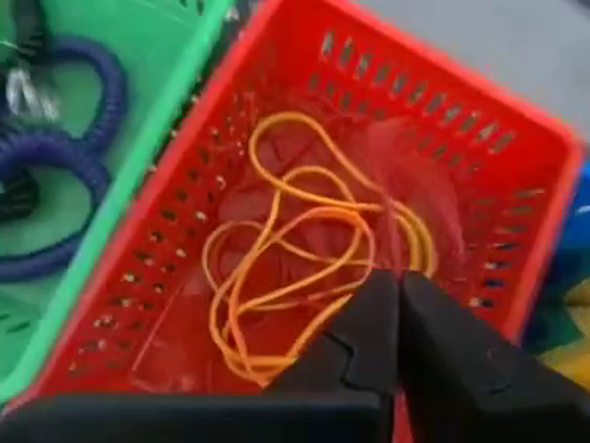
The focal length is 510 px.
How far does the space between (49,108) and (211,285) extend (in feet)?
0.27

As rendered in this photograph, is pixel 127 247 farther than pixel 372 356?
Yes

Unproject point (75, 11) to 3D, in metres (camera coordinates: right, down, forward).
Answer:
(-0.081, -0.078, 0.197)

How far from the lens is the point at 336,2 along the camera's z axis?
0.508 ft

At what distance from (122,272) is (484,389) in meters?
0.11

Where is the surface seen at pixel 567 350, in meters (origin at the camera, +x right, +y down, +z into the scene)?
(0.083, 0.040, 0.149)

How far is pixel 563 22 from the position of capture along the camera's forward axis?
129.4 centimetres

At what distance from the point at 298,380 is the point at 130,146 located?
0.493ft

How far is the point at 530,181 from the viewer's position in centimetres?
17.2

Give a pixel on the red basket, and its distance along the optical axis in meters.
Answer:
(486, 122), 0.167 meters

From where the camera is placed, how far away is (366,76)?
6.89 inches

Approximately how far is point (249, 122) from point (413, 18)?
120.7cm

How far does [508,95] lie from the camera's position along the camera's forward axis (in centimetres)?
15.6

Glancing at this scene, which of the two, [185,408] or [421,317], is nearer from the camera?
[185,408]

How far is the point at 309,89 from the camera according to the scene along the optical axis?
19.2cm

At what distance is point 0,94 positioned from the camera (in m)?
0.18

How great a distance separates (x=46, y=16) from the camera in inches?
7.58

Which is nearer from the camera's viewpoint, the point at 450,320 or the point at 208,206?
the point at 450,320
